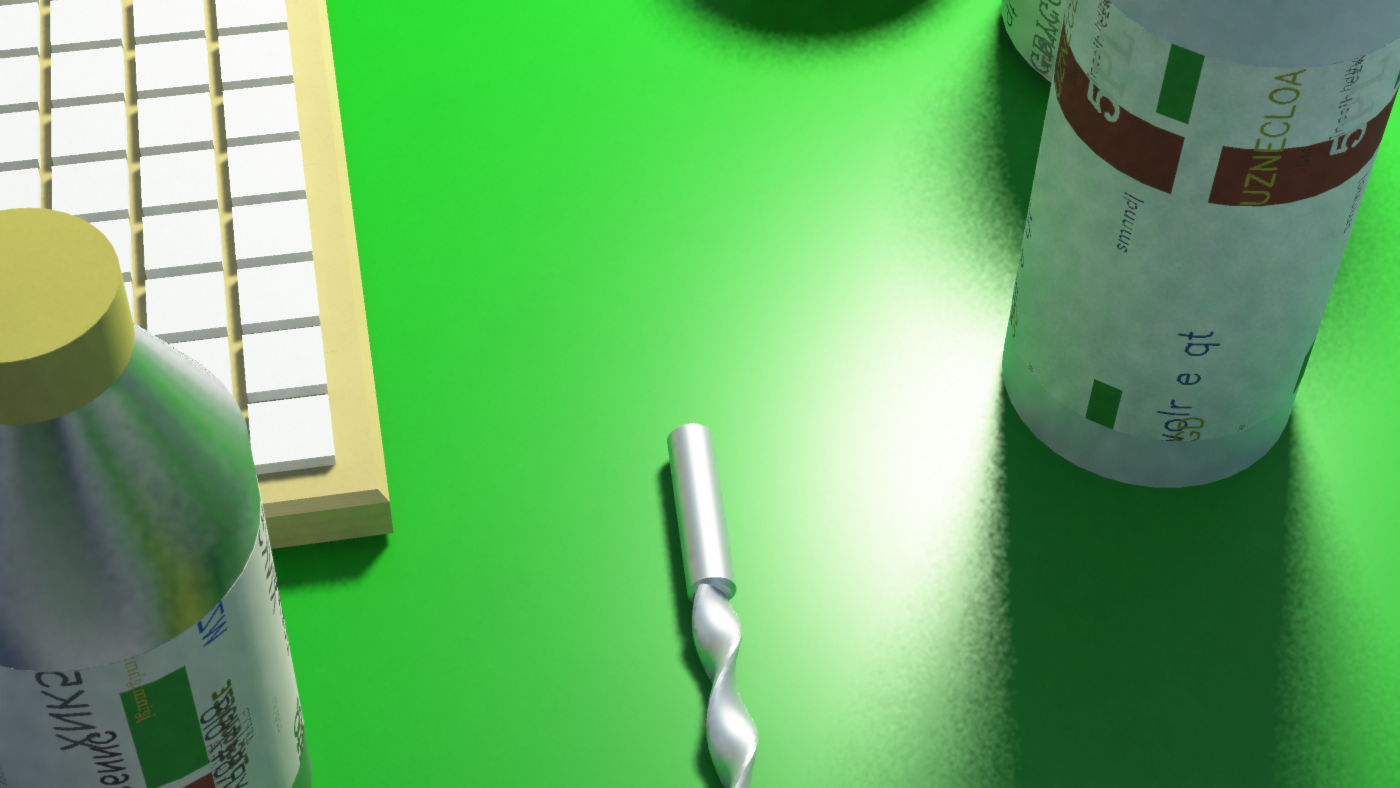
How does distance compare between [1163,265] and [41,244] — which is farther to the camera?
[1163,265]

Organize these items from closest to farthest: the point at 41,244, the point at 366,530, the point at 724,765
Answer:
the point at 41,244 < the point at 724,765 < the point at 366,530

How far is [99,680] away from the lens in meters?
0.350

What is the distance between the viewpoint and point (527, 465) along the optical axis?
478 millimetres

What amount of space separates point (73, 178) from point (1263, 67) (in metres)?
0.258

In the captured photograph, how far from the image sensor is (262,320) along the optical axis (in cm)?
48.0

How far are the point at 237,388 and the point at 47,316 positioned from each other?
15.2 centimetres

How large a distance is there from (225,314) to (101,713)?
14.1cm

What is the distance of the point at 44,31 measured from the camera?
54.3 centimetres

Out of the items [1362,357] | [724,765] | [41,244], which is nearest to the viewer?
[41,244]

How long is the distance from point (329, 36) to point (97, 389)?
23.5 centimetres

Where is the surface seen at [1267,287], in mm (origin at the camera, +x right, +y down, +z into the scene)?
(106, -20, 435)

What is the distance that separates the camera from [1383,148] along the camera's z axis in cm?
54.8

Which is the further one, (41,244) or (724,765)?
(724,765)

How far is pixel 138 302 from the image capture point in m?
0.487

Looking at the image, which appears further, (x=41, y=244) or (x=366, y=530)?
(x=366, y=530)

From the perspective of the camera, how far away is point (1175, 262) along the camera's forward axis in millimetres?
431

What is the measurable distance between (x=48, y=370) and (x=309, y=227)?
18.3 centimetres

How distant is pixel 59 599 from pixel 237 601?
0.033 m

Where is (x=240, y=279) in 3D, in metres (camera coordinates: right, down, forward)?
(-0.096, -0.024, 0.488)

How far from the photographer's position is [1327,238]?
434 millimetres

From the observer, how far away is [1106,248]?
0.437 m

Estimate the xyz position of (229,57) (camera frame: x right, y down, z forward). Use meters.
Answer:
(-0.108, -0.077, 0.534)
